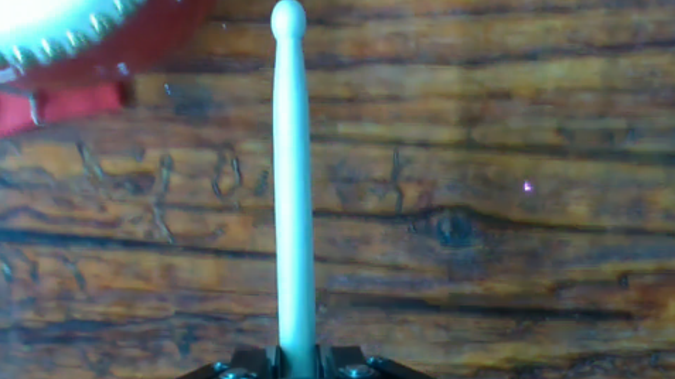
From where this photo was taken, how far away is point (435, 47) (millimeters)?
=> Around 367 mm.
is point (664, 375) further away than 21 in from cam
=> No
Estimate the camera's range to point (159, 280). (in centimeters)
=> The depth is 38.4 cm.
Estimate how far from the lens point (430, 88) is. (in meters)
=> Approximately 0.370 m.
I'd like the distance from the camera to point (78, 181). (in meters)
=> Looks like 0.378 m.
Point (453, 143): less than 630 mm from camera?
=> Yes
